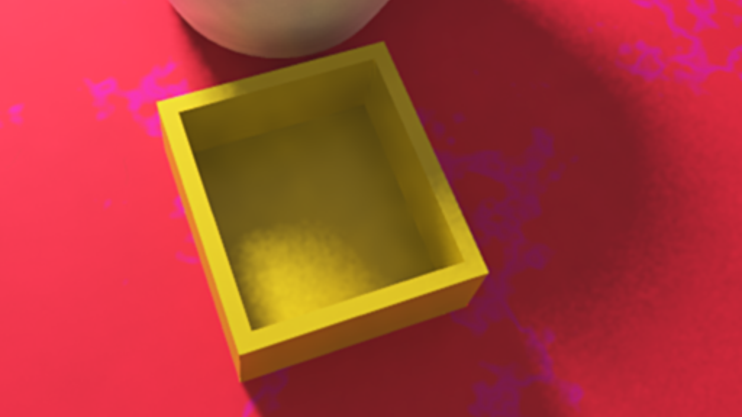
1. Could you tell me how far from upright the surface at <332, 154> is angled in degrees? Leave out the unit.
90
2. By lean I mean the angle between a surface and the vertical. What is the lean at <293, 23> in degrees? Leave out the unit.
13
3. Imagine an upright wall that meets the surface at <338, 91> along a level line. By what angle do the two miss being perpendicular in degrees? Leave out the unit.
90
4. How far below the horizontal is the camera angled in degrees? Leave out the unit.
65
